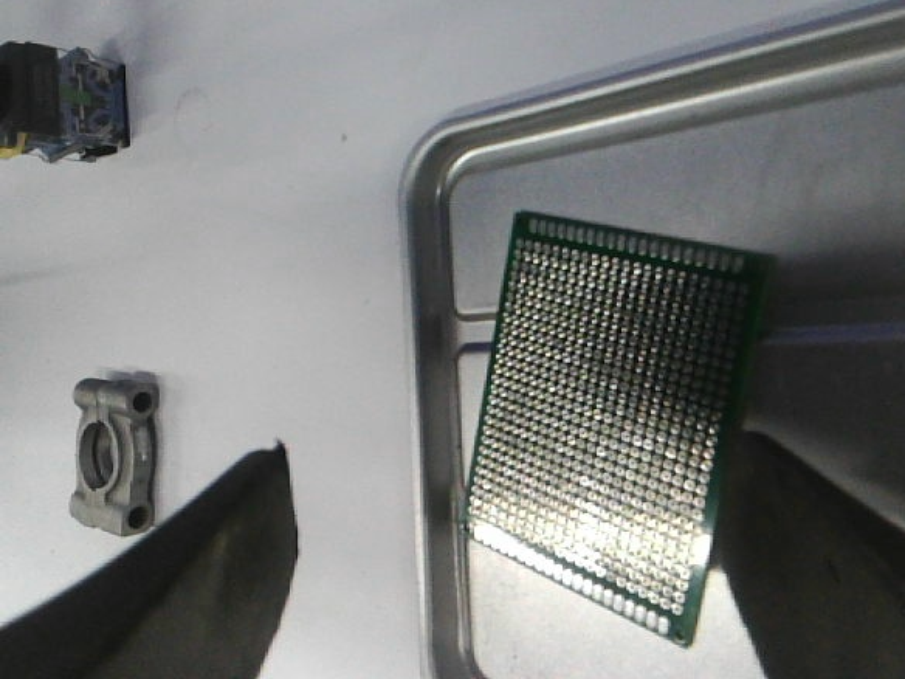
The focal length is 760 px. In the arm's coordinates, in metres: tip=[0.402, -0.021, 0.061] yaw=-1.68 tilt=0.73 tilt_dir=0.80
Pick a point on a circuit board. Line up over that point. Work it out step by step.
Circuit board: pixel (628, 329)
Going straight down, the gripper lands at: (649, 454)
Offset right in the picture ≈ -0.003 m
Offset up in the picture ≈ 0.025 m
Picture right, in the arm's axes = (cos(yaw), sin(yaw)) = (cos(-1.68), sin(-1.68)) = (-0.109, -0.994)
Picture up, in the arm's axes = (-sin(yaw), cos(yaw)) = (0.994, -0.109)
Move = offset right × picture right + offset up × picture up = -0.003 × (-0.109, -0.994) + 0.025 × (0.994, -0.109) = (0.025, 0.000) m
Goal = tip + move = (0.402, -0.021) + (0.025, 0.000) = (0.427, -0.021) m
Length of the move = √(0.025² + 0.000²) = 0.025 m
Lined up already (within 0.02 m)? 0.025 ≥ 0.02, so no
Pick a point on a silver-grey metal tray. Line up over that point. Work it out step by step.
Silver-grey metal tray: pixel (825, 144)
Going straight down, the gripper lands at: (649, 454)
Offset right in the picture ≈ 0.036 m
Offset up in the picture ≈ 0.058 m
Picture right, in the arm's axes = (cos(yaw), sin(yaw)) = (cos(-1.68), sin(-1.68)) = (-0.109, -0.994)
Picture up, in the arm's axes = (-sin(yaw), cos(yaw)) = (0.994, -0.109)
Move = offset right × picture right + offset up × picture up = 0.036 × (-0.109, -0.994) + 0.058 × (0.994, -0.109) = (0.054, -0.042) m
Goal = tip + move = (0.402, -0.021) + (0.054, -0.042) = (0.456, -0.063) m
Length of the move = √(0.054² + (-0.042)²) = 0.068 m
Lined up already (within 0.02 m)? 0.068 ≥ 0.02, so no
